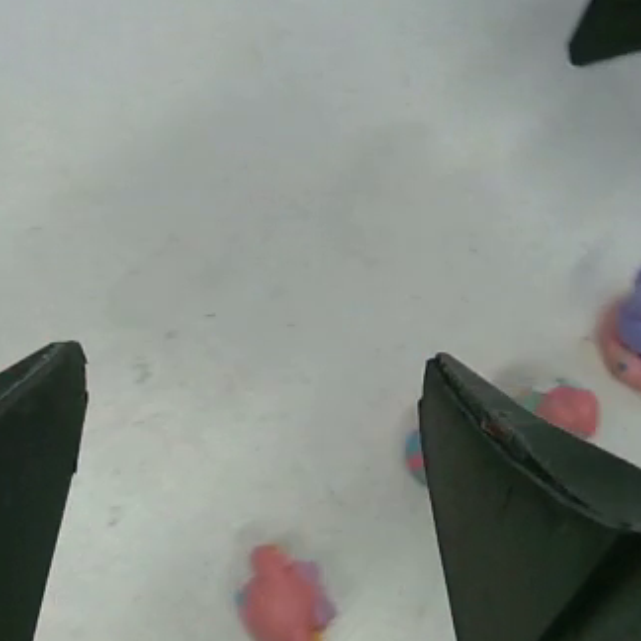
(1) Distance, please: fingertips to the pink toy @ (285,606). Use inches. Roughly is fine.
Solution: ~10 in
